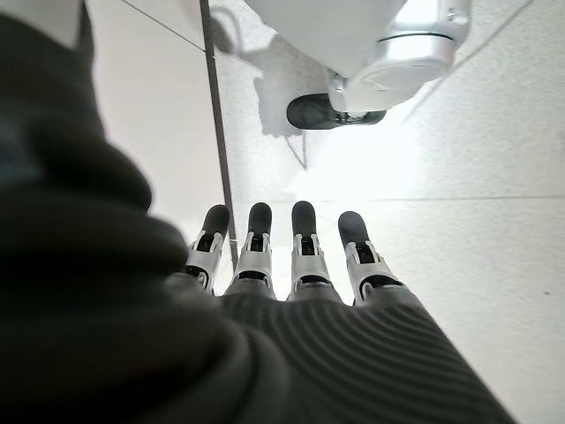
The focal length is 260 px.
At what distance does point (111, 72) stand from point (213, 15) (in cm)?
35.3

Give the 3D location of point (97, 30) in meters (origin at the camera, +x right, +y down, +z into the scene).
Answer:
(-0.155, -0.175, 0.249)

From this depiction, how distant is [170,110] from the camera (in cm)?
35.8

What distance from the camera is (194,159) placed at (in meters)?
0.41

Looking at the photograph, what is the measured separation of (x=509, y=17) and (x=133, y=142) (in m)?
0.61

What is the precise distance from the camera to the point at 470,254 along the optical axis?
0.52m

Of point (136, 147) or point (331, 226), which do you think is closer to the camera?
point (136, 147)

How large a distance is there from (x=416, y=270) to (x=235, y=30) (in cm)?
61.6

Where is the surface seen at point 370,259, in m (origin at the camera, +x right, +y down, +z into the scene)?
(0.042, 0.017, 0.099)

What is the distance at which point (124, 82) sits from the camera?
0.28 m

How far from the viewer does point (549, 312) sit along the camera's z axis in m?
0.51

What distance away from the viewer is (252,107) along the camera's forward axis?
54.6cm

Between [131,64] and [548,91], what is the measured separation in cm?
64.3

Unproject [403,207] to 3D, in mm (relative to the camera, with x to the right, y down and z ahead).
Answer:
(289, -13, 529)

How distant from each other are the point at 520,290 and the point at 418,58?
0.58 meters

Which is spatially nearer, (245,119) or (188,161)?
(188,161)

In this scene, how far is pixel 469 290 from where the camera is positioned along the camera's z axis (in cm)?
54.2

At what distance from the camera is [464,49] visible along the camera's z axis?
438 mm

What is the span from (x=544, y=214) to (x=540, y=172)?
0.258ft

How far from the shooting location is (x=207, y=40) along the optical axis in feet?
1.51
